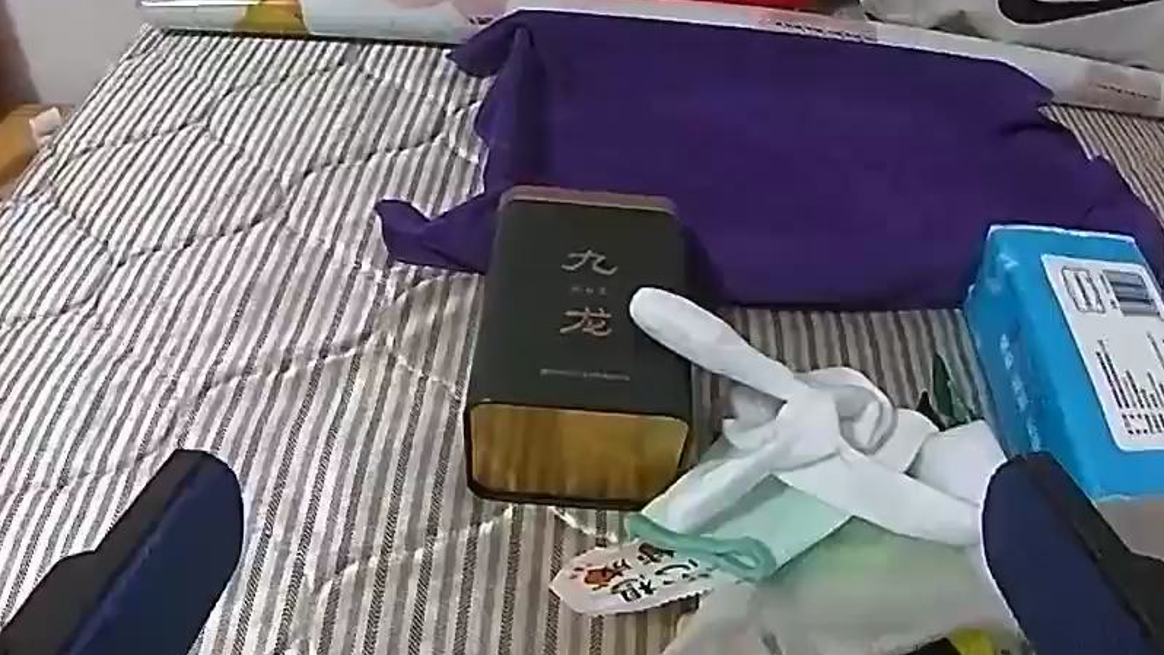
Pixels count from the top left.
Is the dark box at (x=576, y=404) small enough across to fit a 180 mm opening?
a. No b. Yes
b
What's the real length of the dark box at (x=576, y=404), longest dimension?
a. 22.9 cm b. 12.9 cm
b
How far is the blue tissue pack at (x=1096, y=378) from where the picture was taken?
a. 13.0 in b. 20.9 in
a
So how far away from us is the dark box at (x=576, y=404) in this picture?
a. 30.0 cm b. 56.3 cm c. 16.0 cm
a
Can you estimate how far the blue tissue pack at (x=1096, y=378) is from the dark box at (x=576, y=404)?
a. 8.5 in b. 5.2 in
a
